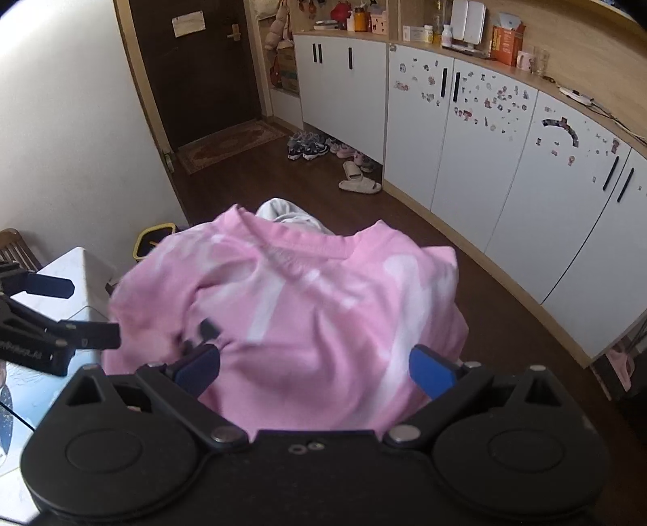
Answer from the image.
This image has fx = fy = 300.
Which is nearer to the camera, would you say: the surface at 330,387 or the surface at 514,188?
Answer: surface at 330,387
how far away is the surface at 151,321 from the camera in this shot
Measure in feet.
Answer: 0.6
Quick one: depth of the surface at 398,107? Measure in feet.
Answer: 4.4
